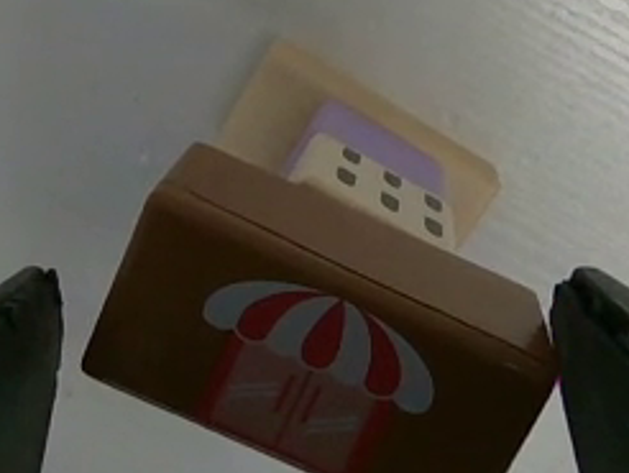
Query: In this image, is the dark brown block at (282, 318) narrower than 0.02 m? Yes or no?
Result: no
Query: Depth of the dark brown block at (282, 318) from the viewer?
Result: ~13.3 cm
